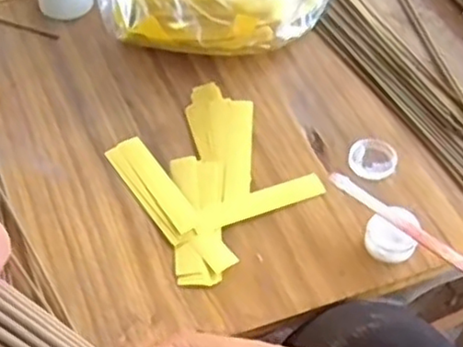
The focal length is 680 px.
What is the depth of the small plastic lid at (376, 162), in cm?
55.5
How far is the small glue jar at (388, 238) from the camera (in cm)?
49.5
